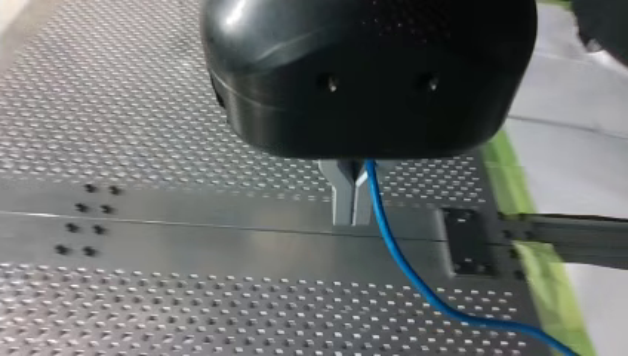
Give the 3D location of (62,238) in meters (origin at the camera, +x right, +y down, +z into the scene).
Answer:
(-0.290, 0.052, 0.511)

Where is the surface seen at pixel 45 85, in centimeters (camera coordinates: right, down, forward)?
(-41.2, -16.1, 68.0)

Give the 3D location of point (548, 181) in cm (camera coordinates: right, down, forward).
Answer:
(33.1, -1.5, 65.2)

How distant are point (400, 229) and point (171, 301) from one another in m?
0.284

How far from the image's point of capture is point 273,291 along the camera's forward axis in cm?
49.8

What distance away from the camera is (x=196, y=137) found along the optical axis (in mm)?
639

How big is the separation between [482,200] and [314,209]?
231 millimetres

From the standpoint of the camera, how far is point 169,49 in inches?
30.30

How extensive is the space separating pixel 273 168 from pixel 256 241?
0.396 ft

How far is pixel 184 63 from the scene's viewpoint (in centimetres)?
75.0

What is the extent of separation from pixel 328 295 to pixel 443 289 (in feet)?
0.443

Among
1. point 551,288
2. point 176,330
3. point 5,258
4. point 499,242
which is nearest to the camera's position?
point 176,330

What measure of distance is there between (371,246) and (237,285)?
0.165 m

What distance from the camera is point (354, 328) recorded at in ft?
1.562

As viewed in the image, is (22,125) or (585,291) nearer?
(585,291)

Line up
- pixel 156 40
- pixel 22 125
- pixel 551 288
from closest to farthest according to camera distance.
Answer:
pixel 551 288 → pixel 22 125 → pixel 156 40

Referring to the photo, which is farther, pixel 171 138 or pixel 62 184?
pixel 171 138

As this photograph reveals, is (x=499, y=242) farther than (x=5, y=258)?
Yes

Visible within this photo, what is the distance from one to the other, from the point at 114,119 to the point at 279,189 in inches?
10.44

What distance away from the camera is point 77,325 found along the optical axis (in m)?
0.448

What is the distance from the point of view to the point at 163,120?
2.146ft

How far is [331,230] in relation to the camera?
555 mm

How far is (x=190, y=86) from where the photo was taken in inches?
27.99
